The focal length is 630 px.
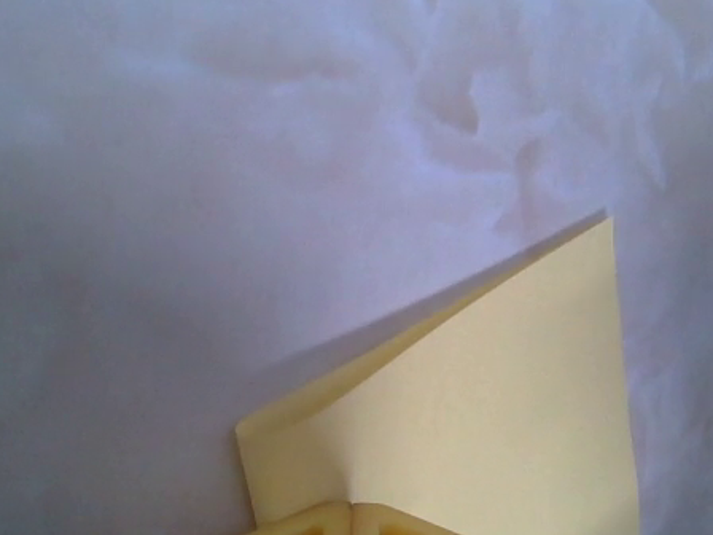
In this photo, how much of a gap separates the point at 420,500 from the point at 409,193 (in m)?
0.051

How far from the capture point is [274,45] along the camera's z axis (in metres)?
0.081

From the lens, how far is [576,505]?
0.135 meters

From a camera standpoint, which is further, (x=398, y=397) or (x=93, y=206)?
(x=398, y=397)

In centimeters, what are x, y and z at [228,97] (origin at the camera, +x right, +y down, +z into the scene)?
(-1.6, -2.1, 7.8)

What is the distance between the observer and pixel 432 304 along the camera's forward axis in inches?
4.05

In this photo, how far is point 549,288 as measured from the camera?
123 mm

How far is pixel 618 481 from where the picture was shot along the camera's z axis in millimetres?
146

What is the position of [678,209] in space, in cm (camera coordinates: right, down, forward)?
(8.0, -1.4, 15.8)

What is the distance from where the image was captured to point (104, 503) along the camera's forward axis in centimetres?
7.0

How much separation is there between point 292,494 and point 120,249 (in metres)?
0.042

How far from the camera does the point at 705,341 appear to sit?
175mm

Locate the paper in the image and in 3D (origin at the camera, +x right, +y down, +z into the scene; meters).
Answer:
(516, 413), at (0.030, 0.028, 0.118)

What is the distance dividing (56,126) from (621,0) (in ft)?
0.385

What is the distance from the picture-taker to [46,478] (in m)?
0.066

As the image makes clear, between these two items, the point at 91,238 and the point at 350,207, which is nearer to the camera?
the point at 91,238

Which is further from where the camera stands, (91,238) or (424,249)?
(424,249)
